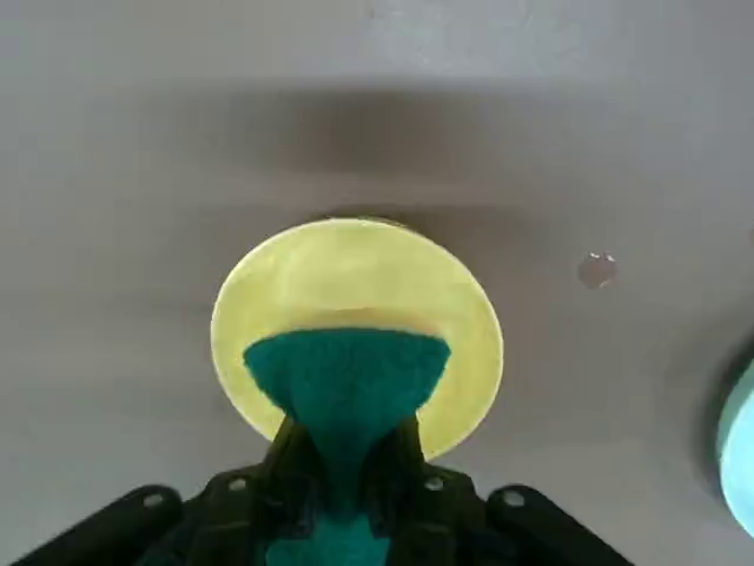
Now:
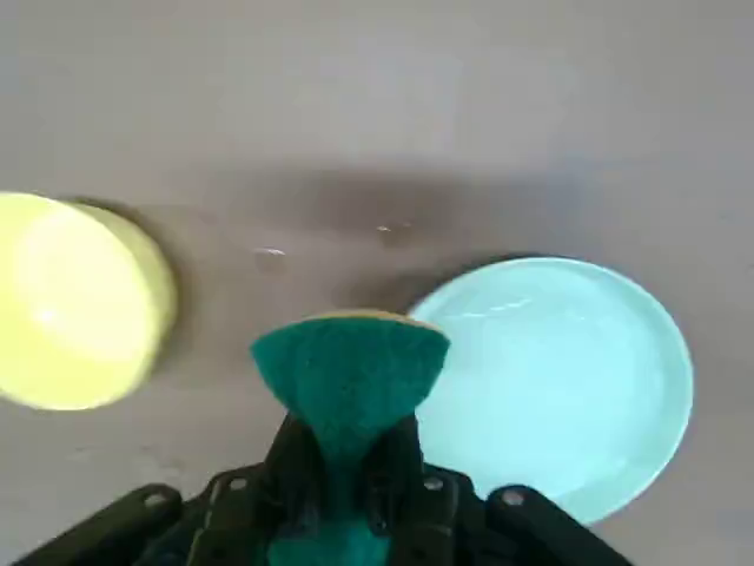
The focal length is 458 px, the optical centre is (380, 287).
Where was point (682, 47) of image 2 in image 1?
out of view
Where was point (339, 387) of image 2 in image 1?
moved
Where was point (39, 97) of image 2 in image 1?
[313, 78]
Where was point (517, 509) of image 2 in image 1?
on the gripper
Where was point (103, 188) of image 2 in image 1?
[386, 190]
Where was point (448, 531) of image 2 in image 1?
on the gripper
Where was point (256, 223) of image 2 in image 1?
[587, 223]
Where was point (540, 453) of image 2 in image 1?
out of view
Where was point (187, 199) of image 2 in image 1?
[499, 198]
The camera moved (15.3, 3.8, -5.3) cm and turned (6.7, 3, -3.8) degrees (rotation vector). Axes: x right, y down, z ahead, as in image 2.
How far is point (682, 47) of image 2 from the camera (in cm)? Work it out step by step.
Same point in image 1: out of view, so can't triangulate
Depth by eye ≈ 22.4 cm
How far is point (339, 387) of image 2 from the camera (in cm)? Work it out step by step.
Same point in image 1: it moved, so can't triangulate
Depth by eye ≈ 12.4 cm
